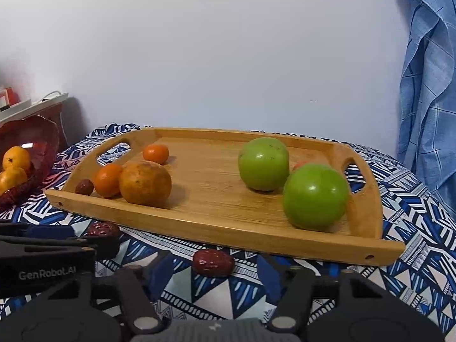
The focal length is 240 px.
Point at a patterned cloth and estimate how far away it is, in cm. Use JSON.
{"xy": [418, 225], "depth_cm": 21.2}
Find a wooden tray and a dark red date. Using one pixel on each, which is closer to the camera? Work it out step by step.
Wooden tray: at (211, 207), depth ≈ 23.6 cm
Dark red date: at (209, 262), depth ≈ 16.4 cm
Compare the depths: 16.4 < 23.6
Closer: dark red date
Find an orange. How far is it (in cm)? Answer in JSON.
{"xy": [156, 153], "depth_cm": 31.1}
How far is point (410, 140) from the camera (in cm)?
43.9
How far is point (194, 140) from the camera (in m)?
0.40
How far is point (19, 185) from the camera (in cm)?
26.8
